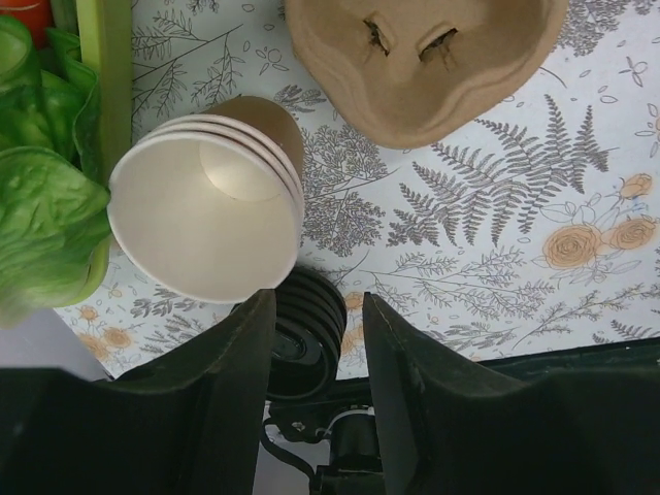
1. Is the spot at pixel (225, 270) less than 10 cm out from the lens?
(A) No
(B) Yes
(A)
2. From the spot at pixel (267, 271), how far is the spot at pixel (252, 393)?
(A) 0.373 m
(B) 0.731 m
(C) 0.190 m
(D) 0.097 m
(D)
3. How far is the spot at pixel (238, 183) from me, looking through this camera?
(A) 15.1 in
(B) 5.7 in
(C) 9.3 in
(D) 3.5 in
(C)
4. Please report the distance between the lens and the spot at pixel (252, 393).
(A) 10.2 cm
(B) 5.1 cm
(A)
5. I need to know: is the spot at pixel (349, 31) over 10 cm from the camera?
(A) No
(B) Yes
(B)
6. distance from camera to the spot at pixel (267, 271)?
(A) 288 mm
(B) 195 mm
(B)
